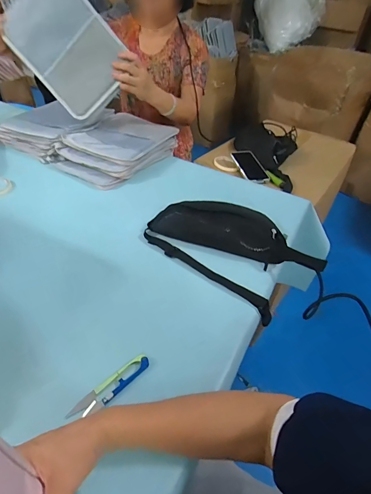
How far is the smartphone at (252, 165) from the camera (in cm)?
96.5
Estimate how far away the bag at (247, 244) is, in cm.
62.6
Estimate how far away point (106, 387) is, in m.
0.414
